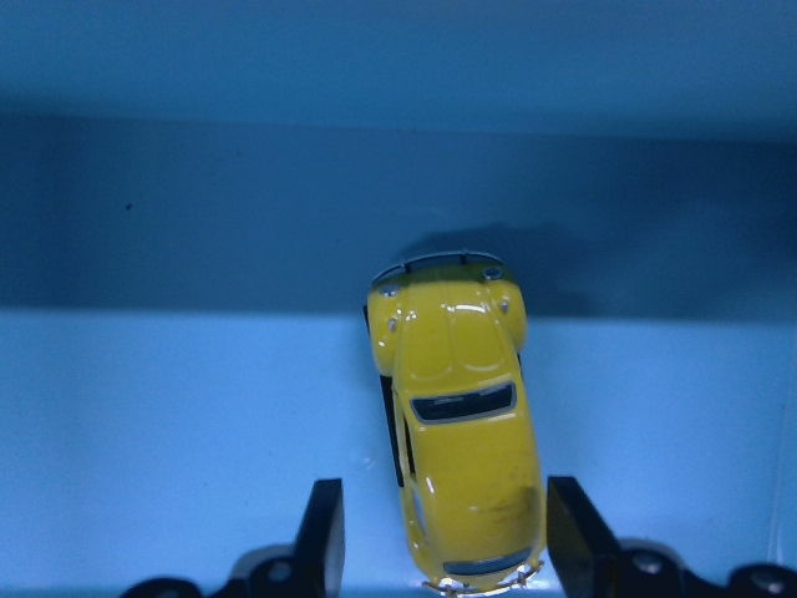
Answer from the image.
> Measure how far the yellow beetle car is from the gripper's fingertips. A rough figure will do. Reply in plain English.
The yellow beetle car lies roughly 6 cm from the fingertips.
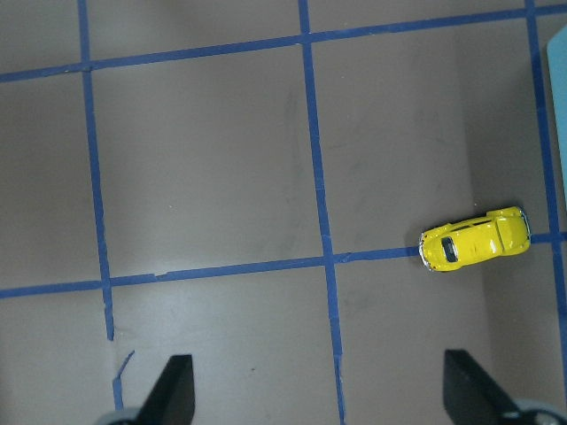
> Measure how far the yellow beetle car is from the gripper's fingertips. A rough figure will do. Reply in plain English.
The yellow beetle car lies roughly 29 cm from the fingertips.
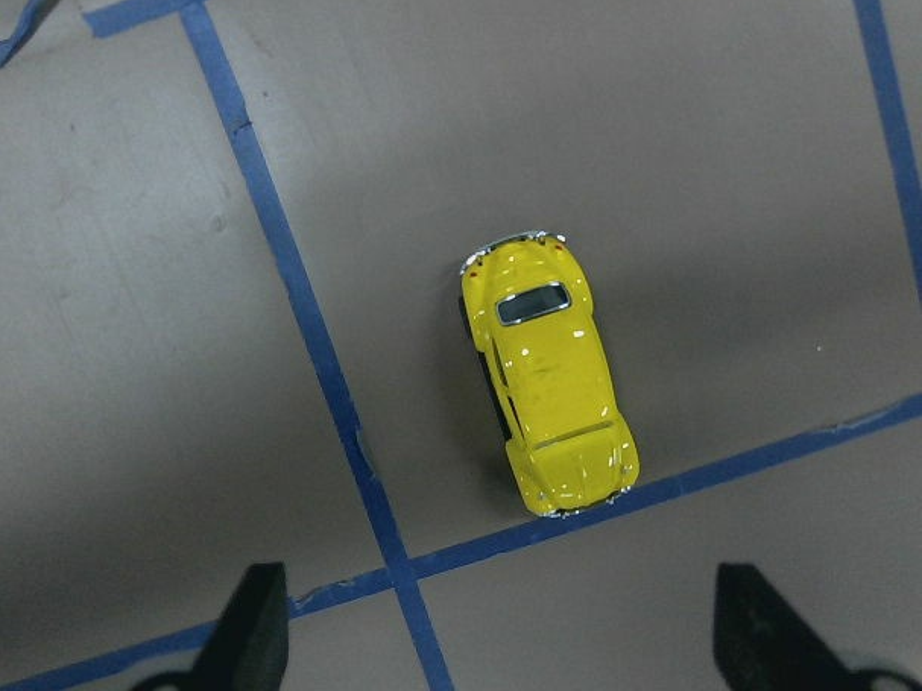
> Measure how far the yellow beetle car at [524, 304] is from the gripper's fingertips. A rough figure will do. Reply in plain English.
The yellow beetle car lies roughly 11 cm from the fingertips.
